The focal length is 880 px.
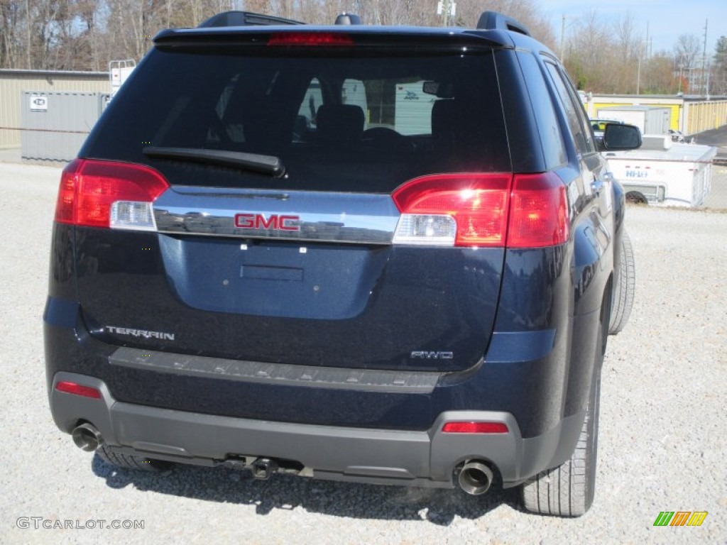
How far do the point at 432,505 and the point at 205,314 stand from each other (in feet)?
4.78

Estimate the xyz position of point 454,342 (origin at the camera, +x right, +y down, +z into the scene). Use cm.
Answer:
(29, 22, 279)

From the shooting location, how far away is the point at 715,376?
5.64 meters

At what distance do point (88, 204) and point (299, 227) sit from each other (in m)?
0.81

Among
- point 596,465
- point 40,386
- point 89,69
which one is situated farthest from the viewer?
point 89,69

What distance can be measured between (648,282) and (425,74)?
21.0 ft

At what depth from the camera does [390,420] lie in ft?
9.25

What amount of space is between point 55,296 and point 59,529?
40.4 inches

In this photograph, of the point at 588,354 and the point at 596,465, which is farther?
the point at 596,465

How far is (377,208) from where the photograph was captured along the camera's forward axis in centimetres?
279

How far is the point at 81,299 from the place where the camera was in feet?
10.2

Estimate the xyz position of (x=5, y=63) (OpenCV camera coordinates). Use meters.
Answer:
(-25.10, -14.65, 61.81)

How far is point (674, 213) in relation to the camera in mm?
15633

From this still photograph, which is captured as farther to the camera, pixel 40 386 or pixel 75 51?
pixel 75 51

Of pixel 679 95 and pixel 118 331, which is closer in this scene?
pixel 118 331

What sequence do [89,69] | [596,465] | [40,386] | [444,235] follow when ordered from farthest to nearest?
[89,69] → [40,386] → [596,465] → [444,235]

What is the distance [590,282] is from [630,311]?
3.56m

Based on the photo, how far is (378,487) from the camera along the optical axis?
3920mm

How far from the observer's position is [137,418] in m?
3.03

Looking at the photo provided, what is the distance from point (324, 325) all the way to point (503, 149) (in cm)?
81

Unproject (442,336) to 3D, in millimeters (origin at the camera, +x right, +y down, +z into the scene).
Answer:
(250, 201, 2791)

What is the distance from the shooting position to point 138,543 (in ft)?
11.3

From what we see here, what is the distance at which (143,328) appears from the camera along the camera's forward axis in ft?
9.96
